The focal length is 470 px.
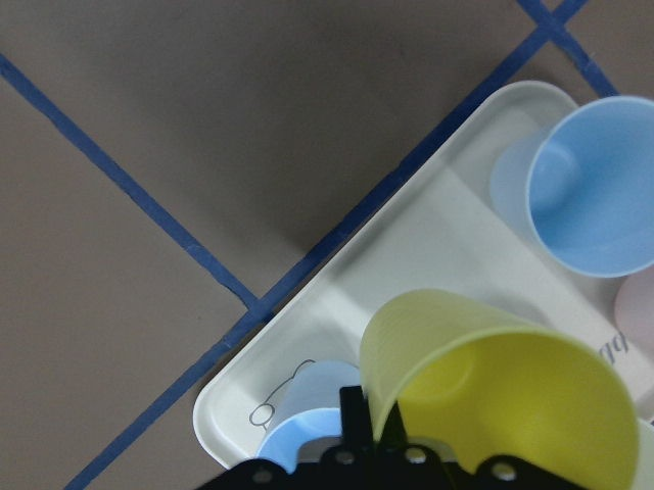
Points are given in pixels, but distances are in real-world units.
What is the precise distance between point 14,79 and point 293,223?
7.31 inches

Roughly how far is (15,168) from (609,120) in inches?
12.93

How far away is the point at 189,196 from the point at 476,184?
175 mm

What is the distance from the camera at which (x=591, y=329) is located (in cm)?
29.9

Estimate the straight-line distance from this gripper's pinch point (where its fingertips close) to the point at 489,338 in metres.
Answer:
0.067

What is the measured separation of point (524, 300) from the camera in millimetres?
296

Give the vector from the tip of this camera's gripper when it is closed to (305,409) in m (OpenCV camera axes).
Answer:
(-0.024, 0.020, 0.064)

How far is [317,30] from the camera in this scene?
27.4 cm

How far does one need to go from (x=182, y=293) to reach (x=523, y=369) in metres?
0.208

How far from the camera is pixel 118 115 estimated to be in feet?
0.927

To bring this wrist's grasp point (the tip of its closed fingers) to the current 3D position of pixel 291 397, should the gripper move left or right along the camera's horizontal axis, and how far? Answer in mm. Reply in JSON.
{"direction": "left", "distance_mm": 33}

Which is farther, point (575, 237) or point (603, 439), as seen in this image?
point (575, 237)

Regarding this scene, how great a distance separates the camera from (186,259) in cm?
29.7

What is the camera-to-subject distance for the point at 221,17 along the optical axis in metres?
0.273

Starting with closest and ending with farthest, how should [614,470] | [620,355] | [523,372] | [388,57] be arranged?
[614,470] < [523,372] < [388,57] < [620,355]

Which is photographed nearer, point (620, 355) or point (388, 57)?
point (388, 57)

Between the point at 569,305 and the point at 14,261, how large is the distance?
0.349m

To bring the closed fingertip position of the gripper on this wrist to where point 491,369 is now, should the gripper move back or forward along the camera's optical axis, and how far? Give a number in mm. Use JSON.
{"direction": "forward", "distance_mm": 32}

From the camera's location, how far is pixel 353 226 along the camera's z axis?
29.4cm

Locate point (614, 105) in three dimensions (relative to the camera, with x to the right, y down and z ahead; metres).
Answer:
(0.121, -0.060, 0.201)

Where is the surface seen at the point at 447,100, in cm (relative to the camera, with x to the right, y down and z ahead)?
(6.9, -8.7, 28.1)

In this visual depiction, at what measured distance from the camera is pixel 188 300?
0.988 feet

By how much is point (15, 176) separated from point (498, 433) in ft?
0.984

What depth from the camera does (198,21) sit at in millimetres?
273

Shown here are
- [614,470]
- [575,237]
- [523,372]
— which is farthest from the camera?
[575,237]

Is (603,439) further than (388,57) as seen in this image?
No

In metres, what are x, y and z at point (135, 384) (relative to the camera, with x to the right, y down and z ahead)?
(-0.127, 0.090, 0.310)
